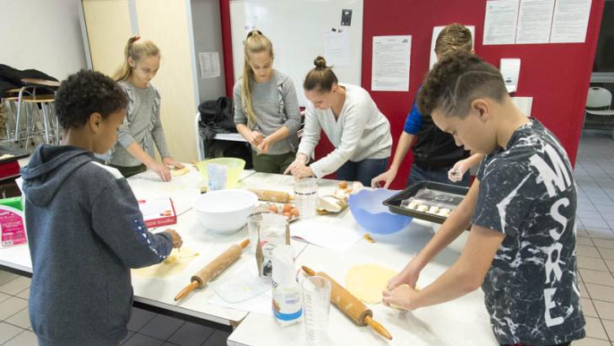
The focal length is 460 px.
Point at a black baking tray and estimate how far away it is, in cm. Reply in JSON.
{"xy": [412, 192], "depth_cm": 204.3}
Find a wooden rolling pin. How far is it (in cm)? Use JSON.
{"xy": [351, 305], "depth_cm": 140.0}
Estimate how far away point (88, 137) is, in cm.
145.2
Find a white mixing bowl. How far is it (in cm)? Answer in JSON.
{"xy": [224, 209], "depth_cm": 202.8}
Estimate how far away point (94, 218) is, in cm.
136.9
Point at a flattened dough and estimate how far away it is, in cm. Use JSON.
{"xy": [169, 265], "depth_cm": 170.6}
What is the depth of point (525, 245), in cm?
121.0
